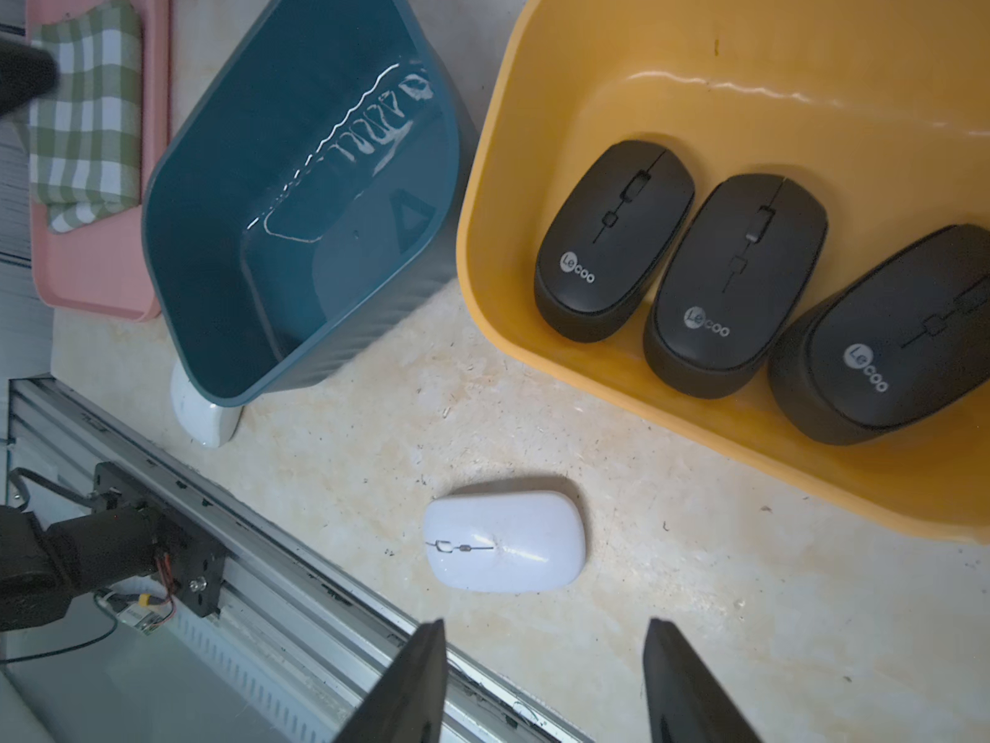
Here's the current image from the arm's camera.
Input: Determine whether the yellow plastic box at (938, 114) is positioned to the right of the gripper in the frame. Return JSON.
Output: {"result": true}
Input: How far must I push the gripper forward so the fingertips line up with the matte black mouse at (612, 230) (millimeters)? Return JSON.
Output: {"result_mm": 147}
Input: distance gripper fingertips→the blue bin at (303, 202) (millimeters)? Return JSON.
Output: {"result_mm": 334}
Input: With depth held fixed, what translation aligns the gripper with the matte black mouse at (612, 230) (millimeters)? Return JSON. Use signs: + is right and down.
Output: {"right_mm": 29, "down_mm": -61}
